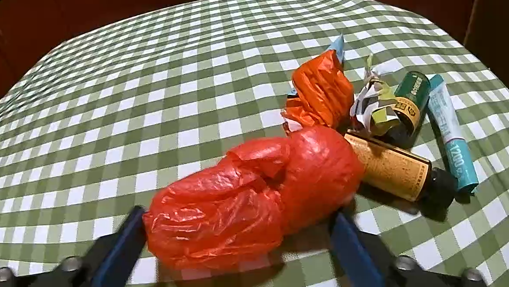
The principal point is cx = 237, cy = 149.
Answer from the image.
> Express the location of the white-and-teal tube relative to the camera as a 3D vector in cm, with the axes being x forward, y left, z up.
(14.3, -13.4, 2.3)
